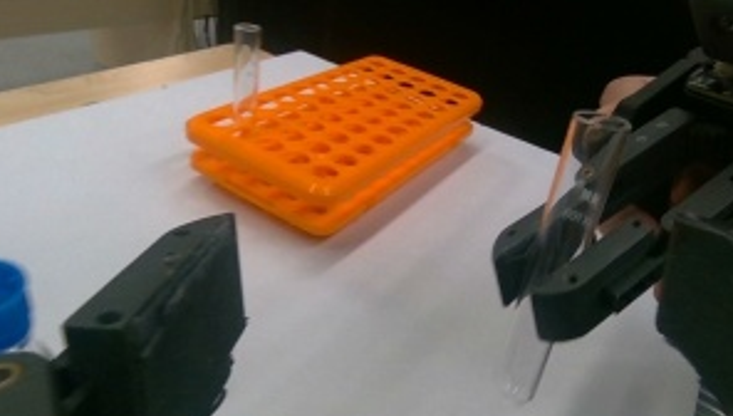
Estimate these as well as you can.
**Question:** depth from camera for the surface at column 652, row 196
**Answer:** 18.7 centimetres.

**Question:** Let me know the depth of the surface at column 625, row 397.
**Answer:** 28.1 centimetres.

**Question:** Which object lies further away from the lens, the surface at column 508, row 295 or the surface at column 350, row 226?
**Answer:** The surface at column 350, row 226.

